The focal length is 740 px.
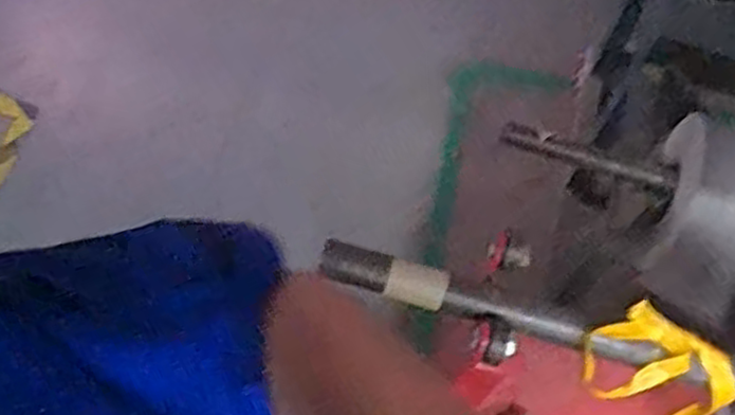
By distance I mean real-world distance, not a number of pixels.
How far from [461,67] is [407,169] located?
1.167 feet

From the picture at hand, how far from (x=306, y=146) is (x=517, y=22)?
2.312ft

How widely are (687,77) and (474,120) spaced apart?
2.732ft

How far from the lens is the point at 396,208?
2206 mm

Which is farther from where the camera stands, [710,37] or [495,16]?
[495,16]

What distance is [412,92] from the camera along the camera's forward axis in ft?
6.841

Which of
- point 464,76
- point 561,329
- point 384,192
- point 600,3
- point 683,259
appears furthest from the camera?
point 384,192

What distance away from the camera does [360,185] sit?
221.9 cm

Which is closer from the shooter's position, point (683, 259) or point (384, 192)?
point (683, 259)

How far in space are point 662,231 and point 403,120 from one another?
122.1cm

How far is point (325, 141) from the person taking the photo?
2193 mm

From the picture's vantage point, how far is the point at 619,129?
4.008 feet

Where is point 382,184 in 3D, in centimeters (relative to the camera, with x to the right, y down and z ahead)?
(4.3, -6.8, 220.7)

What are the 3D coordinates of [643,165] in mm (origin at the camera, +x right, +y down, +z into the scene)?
(386, -59, 1062)

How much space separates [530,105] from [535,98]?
0.020 meters

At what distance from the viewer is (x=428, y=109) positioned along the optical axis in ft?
6.879

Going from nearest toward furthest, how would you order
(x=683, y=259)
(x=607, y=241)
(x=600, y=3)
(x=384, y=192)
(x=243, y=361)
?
(x=243, y=361), (x=683, y=259), (x=607, y=241), (x=600, y=3), (x=384, y=192)

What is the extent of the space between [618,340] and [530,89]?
4.403 ft

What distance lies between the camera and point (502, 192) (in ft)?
5.993

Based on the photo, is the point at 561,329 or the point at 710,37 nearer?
the point at 561,329

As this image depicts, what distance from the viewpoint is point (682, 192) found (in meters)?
0.954

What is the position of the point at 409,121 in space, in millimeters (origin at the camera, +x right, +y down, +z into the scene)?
(120, -248, 2127)

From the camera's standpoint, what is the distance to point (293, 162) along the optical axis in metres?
2.202
